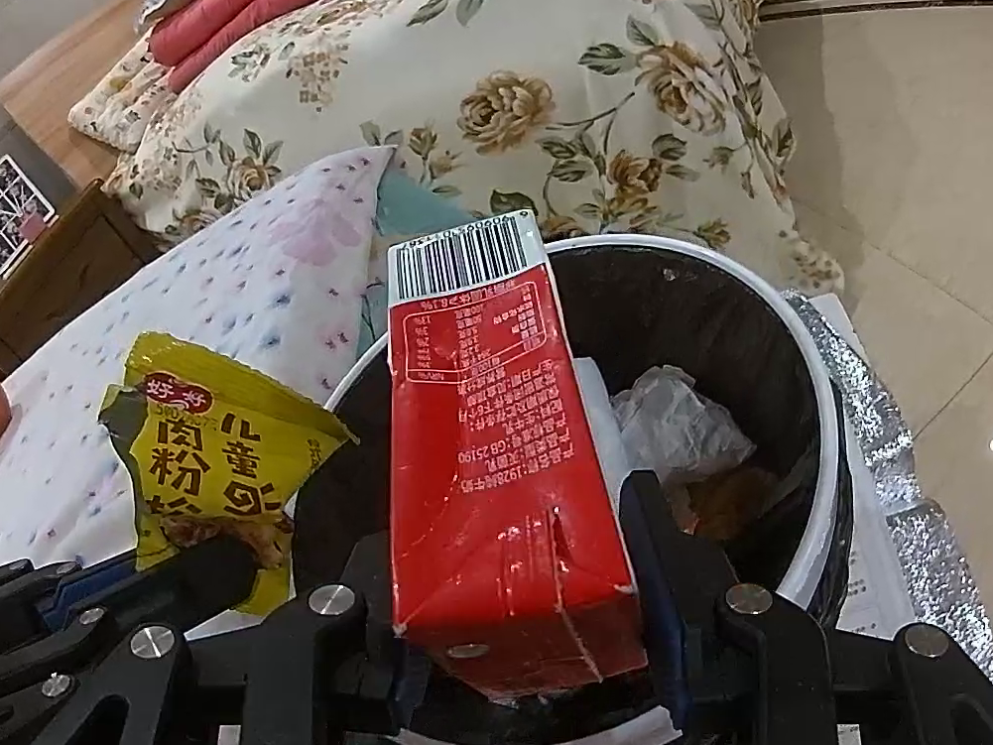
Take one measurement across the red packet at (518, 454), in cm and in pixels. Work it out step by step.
True size: about 3.0 cm
Edges: (391, 487), (590, 437)
Size in the image = sqrt((590 - 391)^2 + (487 - 437)^2) = 205 px
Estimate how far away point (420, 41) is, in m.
0.820
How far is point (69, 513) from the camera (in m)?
0.247
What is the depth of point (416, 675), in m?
0.075
